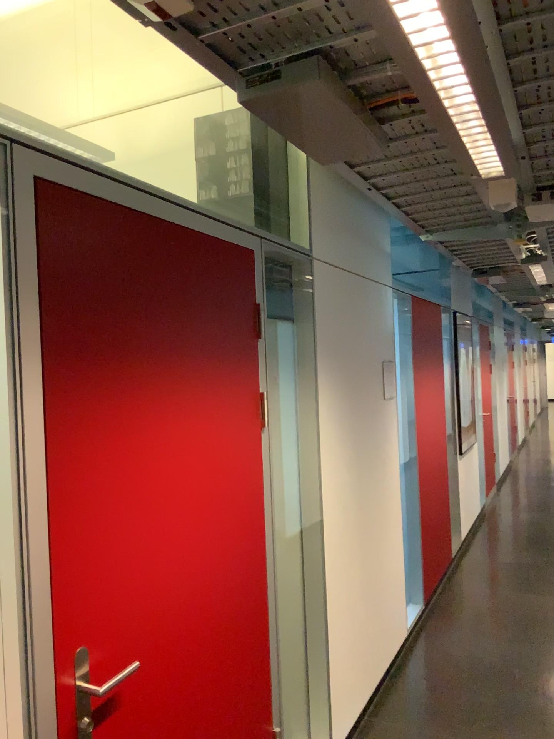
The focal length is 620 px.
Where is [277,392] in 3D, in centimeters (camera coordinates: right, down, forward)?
(0, 13, 247)

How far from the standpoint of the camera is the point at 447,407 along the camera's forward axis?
16.1 feet

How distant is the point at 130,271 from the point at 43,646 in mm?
826

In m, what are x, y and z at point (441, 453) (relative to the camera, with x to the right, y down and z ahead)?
(1.26, 0.70, 4.67)

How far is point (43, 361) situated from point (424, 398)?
343 cm

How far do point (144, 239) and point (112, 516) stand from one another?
67cm

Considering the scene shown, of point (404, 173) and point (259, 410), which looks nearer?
point (404, 173)

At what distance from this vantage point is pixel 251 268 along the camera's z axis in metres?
2.07

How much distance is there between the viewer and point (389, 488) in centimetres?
348

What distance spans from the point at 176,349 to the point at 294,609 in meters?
1.36

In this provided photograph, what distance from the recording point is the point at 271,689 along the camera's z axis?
2373mm

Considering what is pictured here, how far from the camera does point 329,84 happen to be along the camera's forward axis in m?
1.26

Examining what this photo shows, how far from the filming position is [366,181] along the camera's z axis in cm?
219

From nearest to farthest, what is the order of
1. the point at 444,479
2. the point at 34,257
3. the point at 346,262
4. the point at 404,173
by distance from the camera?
1. the point at 34,257
2. the point at 404,173
3. the point at 346,262
4. the point at 444,479

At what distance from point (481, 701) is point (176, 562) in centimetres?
222

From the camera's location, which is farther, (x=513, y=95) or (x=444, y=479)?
(x=444, y=479)

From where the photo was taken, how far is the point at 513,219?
8.69 ft

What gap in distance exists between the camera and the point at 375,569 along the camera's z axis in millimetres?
3197

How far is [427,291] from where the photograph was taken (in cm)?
434

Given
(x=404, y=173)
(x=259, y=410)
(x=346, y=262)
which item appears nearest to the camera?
(x=404, y=173)

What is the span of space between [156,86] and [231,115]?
742 millimetres

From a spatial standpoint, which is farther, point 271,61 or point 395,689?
point 395,689

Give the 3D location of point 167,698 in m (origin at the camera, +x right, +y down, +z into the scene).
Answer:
(-0.27, 0.85, 1.55)
